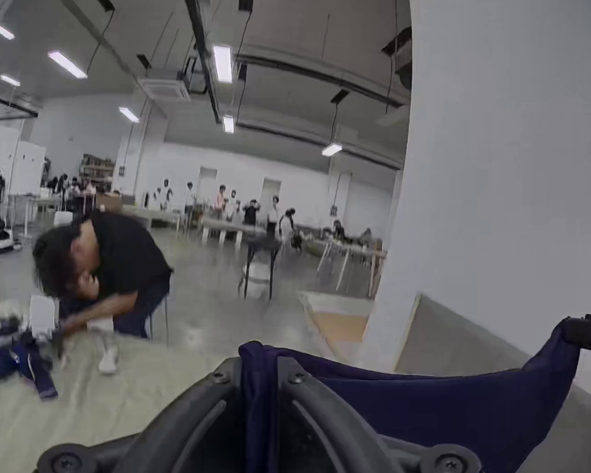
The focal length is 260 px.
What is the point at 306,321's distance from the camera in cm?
274.9

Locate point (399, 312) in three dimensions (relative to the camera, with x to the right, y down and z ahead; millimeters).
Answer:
(586, 407, 1313)

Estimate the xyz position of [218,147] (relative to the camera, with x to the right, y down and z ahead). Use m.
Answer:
(-2.532, -3.060, 8.041)

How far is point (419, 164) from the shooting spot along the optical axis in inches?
54.13

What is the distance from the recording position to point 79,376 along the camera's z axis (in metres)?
0.507

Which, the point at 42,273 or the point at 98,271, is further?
the point at 98,271

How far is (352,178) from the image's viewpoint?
9.206m

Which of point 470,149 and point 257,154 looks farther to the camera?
point 257,154

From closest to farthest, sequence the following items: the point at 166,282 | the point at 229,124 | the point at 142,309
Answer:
the point at 142,309
the point at 166,282
the point at 229,124

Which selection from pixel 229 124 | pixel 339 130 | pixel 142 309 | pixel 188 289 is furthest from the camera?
pixel 339 130

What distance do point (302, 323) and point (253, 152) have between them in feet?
22.983

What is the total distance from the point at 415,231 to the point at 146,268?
1385 millimetres

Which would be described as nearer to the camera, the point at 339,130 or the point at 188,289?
the point at 188,289

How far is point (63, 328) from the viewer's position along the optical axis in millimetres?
638

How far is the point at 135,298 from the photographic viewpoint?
0.932 m

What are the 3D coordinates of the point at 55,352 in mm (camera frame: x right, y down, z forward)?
(-795, 378, 529)

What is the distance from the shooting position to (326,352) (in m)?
2.108

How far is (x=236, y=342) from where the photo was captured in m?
1.982

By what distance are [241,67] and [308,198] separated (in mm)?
4883

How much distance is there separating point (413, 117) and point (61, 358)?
2.163 meters

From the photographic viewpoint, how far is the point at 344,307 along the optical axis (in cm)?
341.6

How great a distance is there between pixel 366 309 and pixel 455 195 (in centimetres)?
280.1

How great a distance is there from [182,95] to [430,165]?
5497mm
